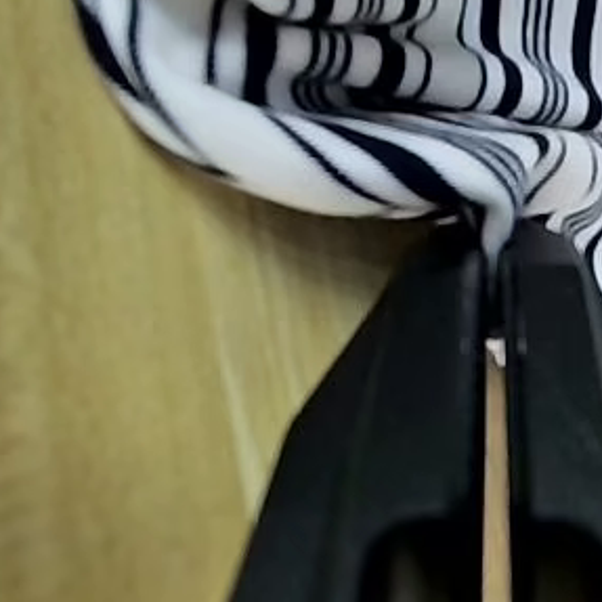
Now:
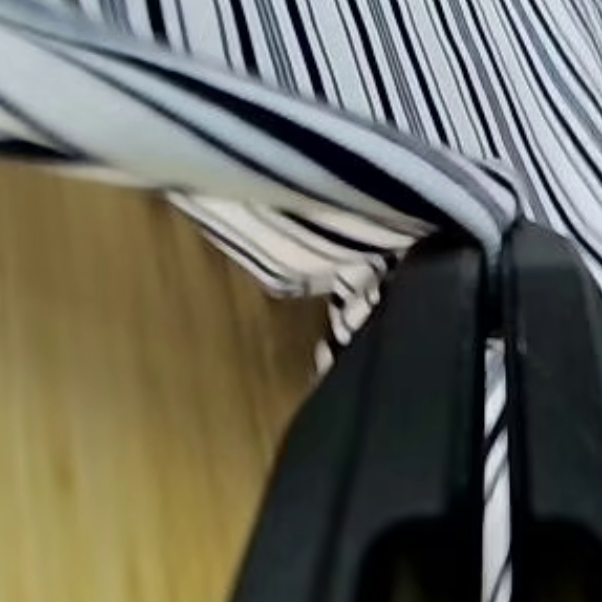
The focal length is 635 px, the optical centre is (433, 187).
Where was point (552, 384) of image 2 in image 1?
on the gripper
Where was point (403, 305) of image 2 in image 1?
on the gripper
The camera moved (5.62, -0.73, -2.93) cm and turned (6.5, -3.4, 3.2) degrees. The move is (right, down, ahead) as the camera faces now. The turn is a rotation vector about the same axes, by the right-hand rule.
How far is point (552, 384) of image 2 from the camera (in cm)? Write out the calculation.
Same point in image 1: it moves with the camera, so can't triangulate
Depth ≈ 6.2 cm
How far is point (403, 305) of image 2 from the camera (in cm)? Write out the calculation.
Same point in image 1: it moves with the camera, so can't triangulate
Depth ≈ 7.2 cm
